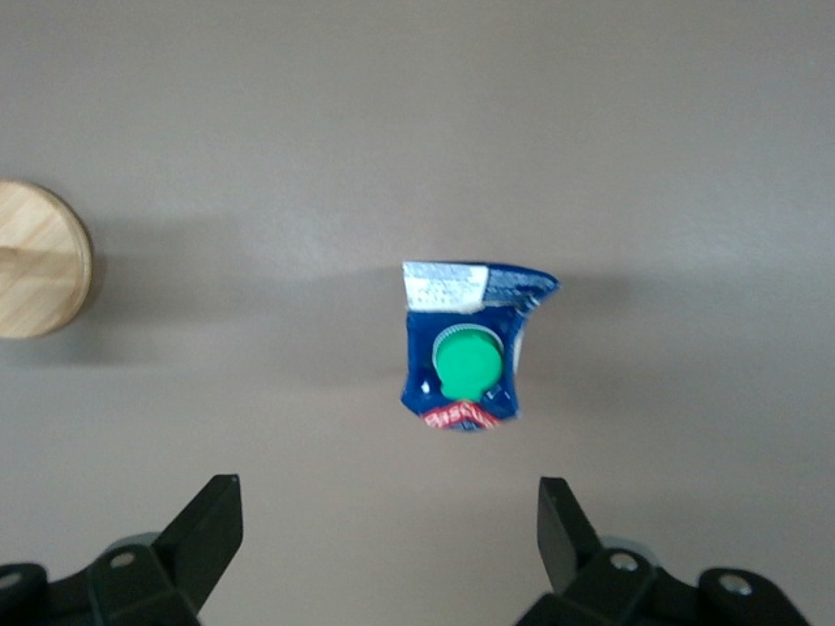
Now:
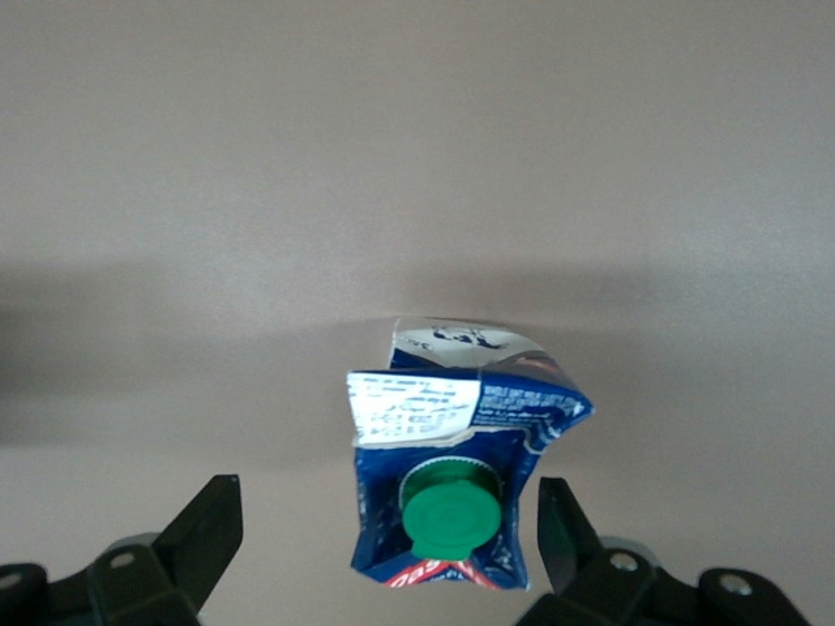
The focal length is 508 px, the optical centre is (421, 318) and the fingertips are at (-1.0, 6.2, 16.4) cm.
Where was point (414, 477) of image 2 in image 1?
[444, 337]
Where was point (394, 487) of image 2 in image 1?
[431, 342]
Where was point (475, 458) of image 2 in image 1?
[485, 326]
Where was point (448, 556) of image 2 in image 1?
[465, 395]
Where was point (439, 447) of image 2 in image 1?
[462, 314]
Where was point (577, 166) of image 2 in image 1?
[574, 142]
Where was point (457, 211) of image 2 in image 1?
[475, 178]
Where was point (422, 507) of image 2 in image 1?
[448, 357]
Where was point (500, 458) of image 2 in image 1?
[501, 326]
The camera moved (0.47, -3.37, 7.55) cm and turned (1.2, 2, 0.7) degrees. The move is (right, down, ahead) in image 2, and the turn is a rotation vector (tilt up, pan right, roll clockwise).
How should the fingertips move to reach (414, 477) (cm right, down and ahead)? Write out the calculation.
Same point in image 1: (444, 337)
Lens distortion: small
Corrected for the turn = (444, 337) rotated by (-1.2, -2, -0.7) degrees = (427, 347)
Shift in y = 347 - 477 = -130 px
Pixels from centre = 347 - 318 = 29 px
Depth = (focal length · move down - pixels from centre · move ahead) / shift = (508 · (-3.37) - 29 · 7.55) / (-130) = (-1711.96 - 218.95) / (-130) = -1930.91 / (-130) = 14.9 cm
Right of the camera = (x - centre x) · depth / focal length = (414 - 421) · 14.9 / 508 = -0.2 cm
Down from the camera = (y - centre y) · depth / focal length = (477 - 318) · 14.9 / 508 = 4.7 cm
From the fingertips = (right, down, depth) - fingertips = (-0.2, 4.7, 14.9) - (-1.0, 6.2, 16.4) = (0.8, -1.5, -1.5) cm
If I closed now, would that point be between the fingertips? maybe
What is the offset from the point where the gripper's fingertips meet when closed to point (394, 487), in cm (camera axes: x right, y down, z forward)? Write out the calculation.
Same point in image 1: (431, 342)
Lens distortion: small
Corrected for the turn = (431, 342) rotated by (-1.2, -2, -0.7) degrees = (414, 353)
Shift in y = 353 - 487 = -134 px
Pixels from centre = 353 - 318 = 35 px
Depth = (focal length · move down - pixels from centre · move ahead) / shift = (508 · (-3.37) - 35 · 7.55) / (-134) = (-1711.96 - 264.25) / (-134) = -1976.21 / (-134) = 14.7 cm
Right of the camera = (x - centre x) · depth / focal length = (394 - 421) · 14.7 / 508 = -0.8 cm
Down from the camera = (y - centre y) · depth / focal length = (487 - 318) · 14.7 / 508 = 4.9 cm
From the fingertips = (right, down, depth) - fingertips = (-0.8, 4.9, 14.7) - (-1.0, 6.2, 16.4) = (0.2, -1.3, -1.7) cm
If I closed now, would that point be between the fingertips? maybe
